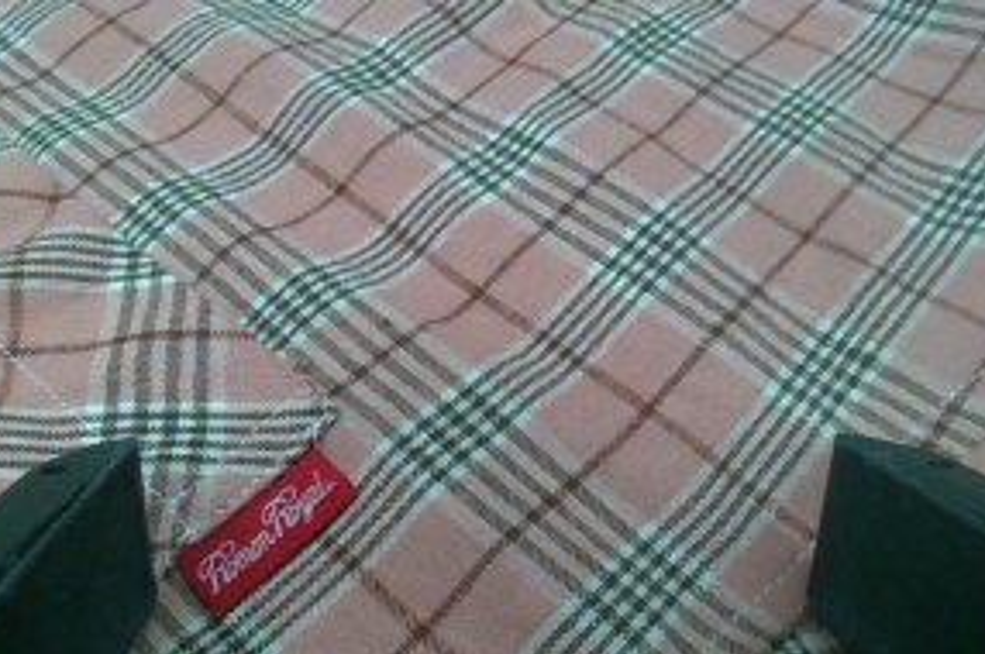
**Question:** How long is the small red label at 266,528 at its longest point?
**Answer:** 2.4 centimeters

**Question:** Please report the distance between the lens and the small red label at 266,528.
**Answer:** 9.8 centimeters

